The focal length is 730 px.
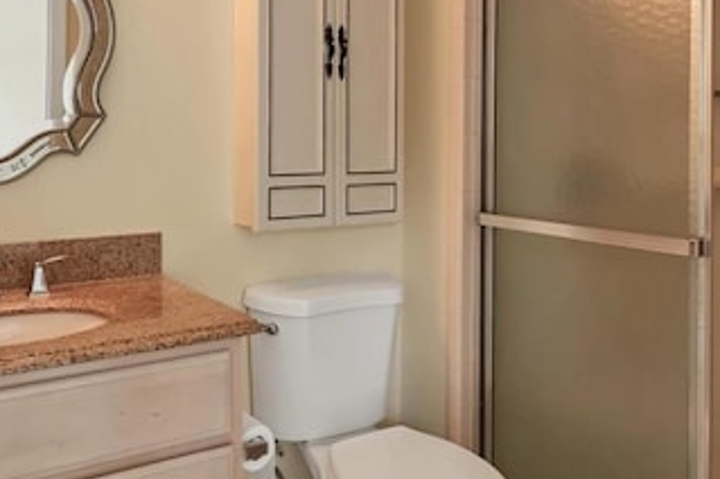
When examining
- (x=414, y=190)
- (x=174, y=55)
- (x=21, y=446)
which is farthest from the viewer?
(x=414, y=190)

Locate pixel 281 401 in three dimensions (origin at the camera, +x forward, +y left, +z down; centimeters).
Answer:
(193, 21, 41)

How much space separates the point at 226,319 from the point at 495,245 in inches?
37.2

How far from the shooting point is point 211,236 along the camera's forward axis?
6.39 feet

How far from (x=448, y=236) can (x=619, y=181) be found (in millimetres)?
553

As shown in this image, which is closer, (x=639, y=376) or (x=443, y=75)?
(x=639, y=376)

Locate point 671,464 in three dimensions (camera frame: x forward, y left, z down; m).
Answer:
(1.72, -0.70, 0.50)

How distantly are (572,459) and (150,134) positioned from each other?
1.38 metres

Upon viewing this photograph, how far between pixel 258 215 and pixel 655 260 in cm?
97

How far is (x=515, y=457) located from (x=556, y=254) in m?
0.60

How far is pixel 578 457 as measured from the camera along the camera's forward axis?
195 cm

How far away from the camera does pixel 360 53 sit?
2.03 m

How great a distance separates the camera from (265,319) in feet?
6.33

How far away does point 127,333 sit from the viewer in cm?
134

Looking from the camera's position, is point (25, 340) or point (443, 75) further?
point (443, 75)

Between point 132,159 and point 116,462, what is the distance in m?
0.76

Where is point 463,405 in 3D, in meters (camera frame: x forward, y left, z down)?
(2.14, -0.29, 0.46)

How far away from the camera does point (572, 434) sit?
6.44 ft

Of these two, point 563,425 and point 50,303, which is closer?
point 50,303

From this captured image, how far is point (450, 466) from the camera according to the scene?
1.77m

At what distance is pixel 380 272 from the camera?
225cm

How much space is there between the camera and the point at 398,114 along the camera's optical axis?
2130 mm

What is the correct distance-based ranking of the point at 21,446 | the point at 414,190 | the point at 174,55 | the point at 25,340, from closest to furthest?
the point at 21,446, the point at 25,340, the point at 174,55, the point at 414,190
